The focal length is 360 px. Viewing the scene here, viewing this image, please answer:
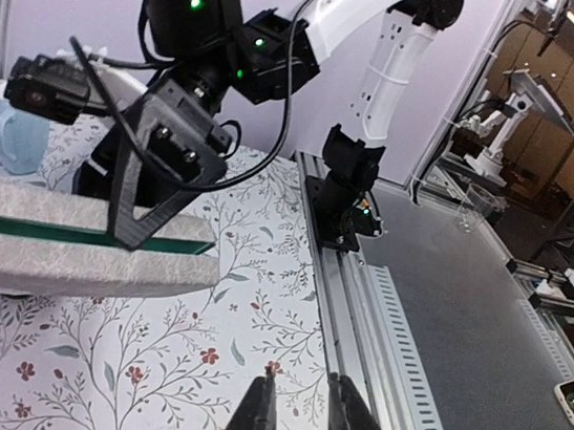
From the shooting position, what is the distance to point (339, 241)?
1.730ft

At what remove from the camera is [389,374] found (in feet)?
1.183

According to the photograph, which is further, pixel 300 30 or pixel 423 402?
pixel 423 402

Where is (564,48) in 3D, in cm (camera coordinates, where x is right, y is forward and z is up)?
(326.3, 302.1, 196.7)

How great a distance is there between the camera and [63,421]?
0.678ft

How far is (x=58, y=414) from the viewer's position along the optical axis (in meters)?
0.208

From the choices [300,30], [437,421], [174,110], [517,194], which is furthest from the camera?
[517,194]

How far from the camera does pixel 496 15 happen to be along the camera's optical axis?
58.8 centimetres

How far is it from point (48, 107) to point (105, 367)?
0.210 metres

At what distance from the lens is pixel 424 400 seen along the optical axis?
342 millimetres

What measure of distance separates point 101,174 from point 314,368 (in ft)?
0.878

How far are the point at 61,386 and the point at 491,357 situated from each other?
1.730 ft

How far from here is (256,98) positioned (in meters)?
0.291

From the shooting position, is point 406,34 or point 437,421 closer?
point 437,421

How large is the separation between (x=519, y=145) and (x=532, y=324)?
4467 mm

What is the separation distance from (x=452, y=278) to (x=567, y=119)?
0.422 metres

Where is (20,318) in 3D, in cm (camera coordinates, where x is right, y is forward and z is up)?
(-24.2, 25.4, -9.4)

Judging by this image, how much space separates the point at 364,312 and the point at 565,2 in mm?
729

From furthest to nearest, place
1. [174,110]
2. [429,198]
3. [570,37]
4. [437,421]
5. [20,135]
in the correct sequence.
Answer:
1. [570,37]
2. [429,198]
3. [20,135]
4. [437,421]
5. [174,110]

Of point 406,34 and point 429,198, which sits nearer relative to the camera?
point 406,34

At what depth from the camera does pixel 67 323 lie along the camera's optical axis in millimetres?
275

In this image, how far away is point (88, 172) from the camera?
23.0 centimetres

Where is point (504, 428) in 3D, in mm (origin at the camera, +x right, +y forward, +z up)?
(265, 332, -267)
